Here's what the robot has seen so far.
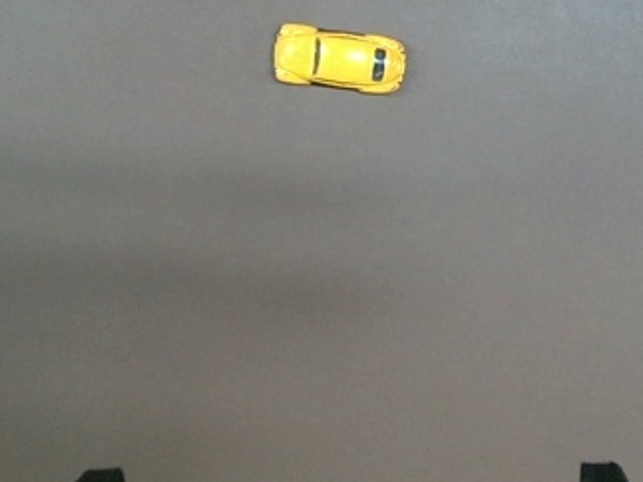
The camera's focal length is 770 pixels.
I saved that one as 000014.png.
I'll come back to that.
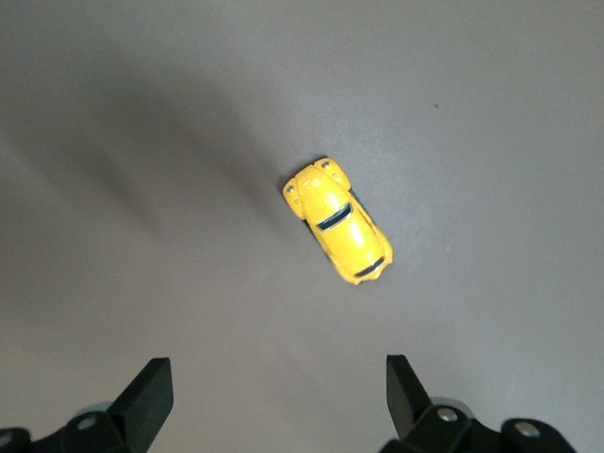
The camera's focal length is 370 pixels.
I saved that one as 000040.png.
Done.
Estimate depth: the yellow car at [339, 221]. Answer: About 9.7 in from the camera.
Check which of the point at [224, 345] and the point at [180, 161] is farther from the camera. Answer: the point at [224, 345]
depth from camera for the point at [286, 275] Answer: About 11.8 in.
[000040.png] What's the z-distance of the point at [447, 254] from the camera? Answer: Depth: 12.0 in.
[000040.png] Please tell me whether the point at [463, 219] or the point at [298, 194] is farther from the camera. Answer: Farther: the point at [463, 219]
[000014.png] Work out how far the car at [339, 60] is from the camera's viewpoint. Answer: Depth: 23.3 in.
